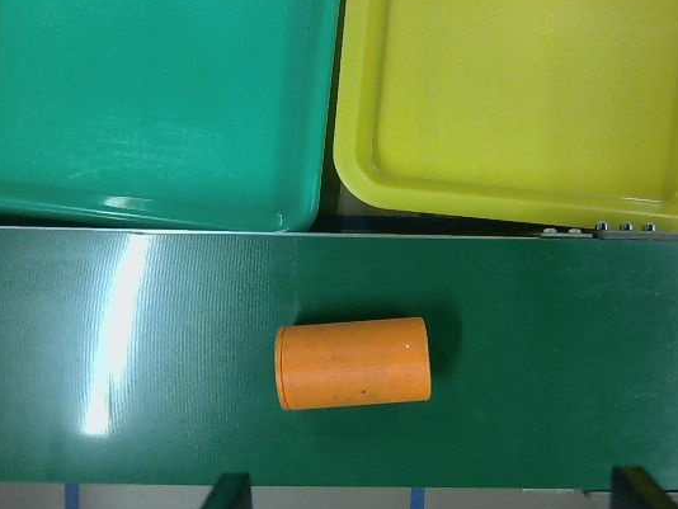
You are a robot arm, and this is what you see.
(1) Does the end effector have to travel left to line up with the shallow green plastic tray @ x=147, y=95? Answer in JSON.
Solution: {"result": true}
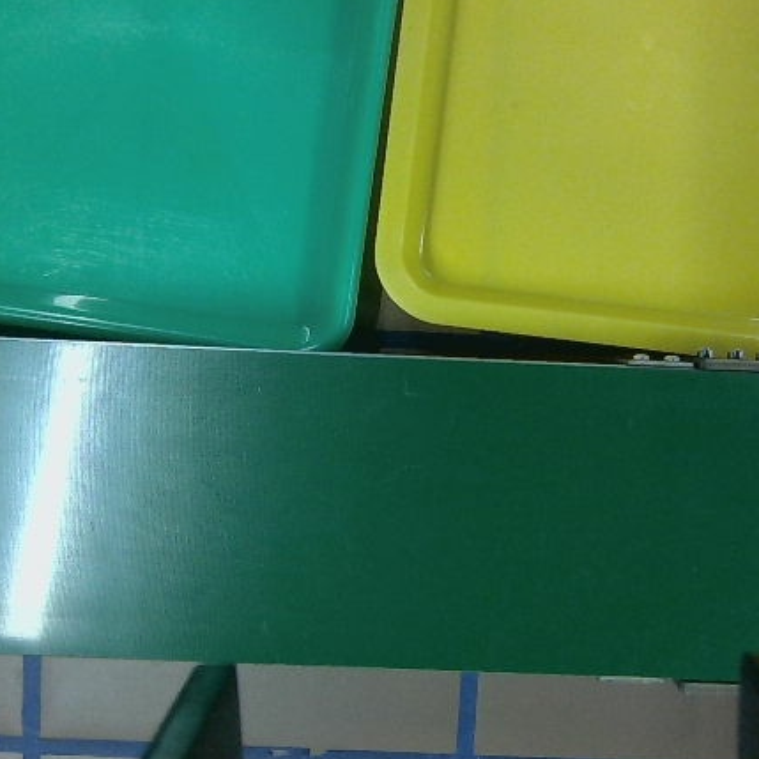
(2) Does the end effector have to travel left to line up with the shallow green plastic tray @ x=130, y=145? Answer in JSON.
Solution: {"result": true}
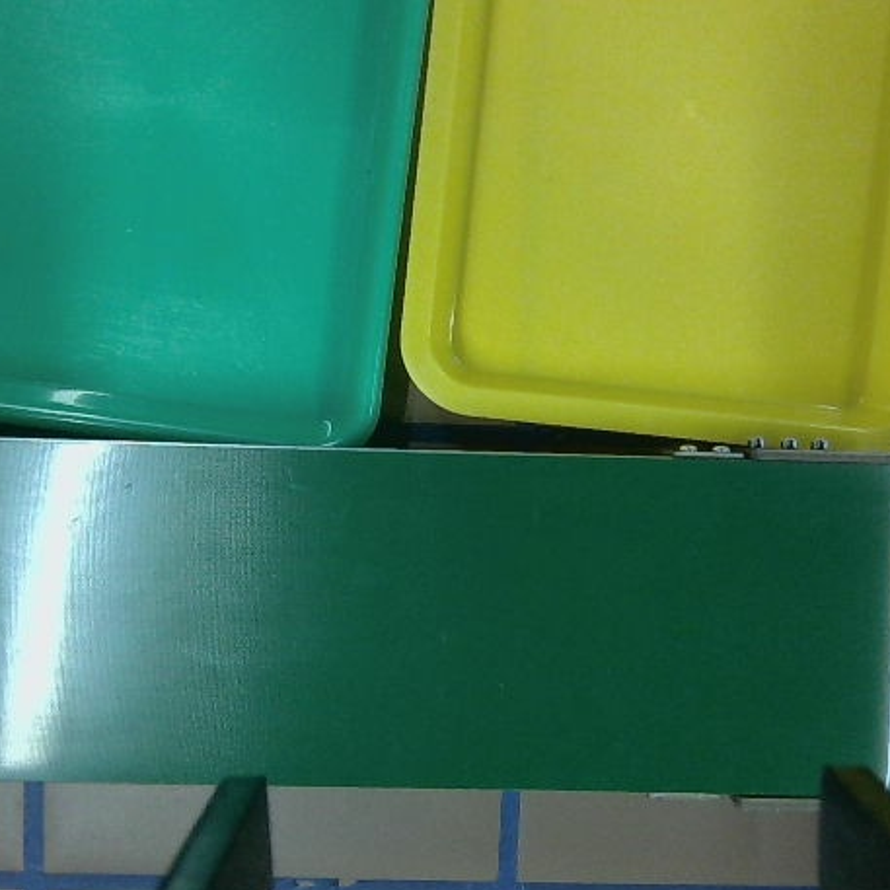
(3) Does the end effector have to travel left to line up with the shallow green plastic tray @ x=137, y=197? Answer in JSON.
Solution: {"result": true}
